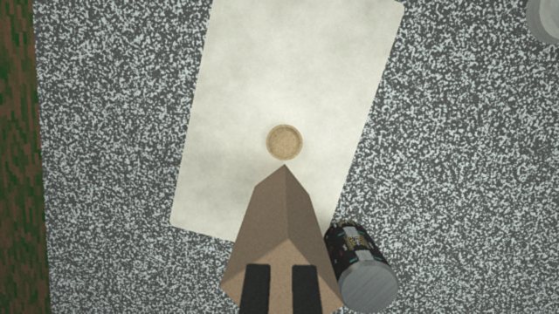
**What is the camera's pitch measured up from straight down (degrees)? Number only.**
12

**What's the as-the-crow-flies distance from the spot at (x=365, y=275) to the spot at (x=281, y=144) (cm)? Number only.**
20

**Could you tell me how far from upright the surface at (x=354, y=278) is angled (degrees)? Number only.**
90

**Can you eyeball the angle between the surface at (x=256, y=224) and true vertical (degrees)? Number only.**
0

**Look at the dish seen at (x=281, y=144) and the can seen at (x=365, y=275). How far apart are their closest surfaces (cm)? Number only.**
13

